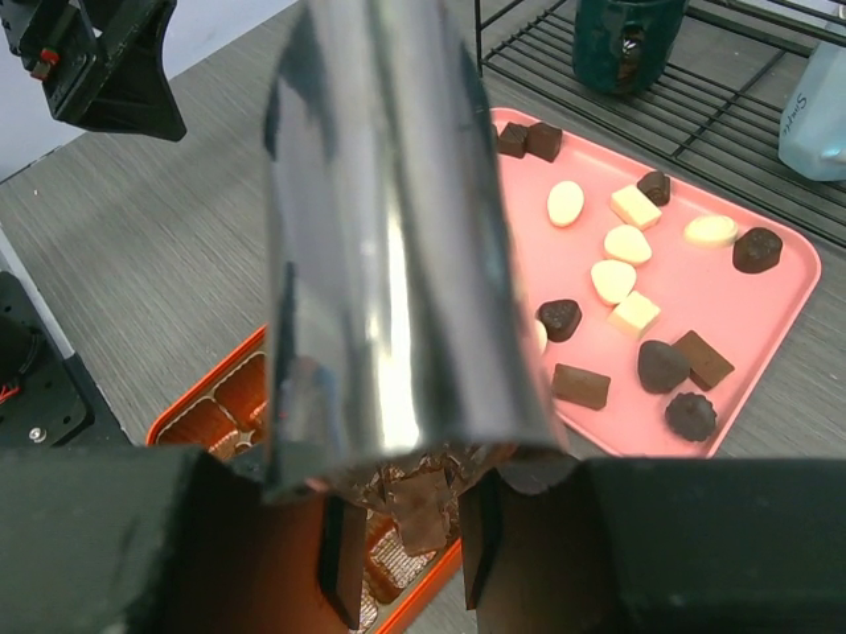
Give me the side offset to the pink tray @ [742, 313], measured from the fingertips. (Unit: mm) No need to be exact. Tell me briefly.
221 millimetres to the right, more or less.
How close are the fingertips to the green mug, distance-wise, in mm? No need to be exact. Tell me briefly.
371 millimetres, roughly.
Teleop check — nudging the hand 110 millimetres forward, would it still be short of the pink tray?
Yes
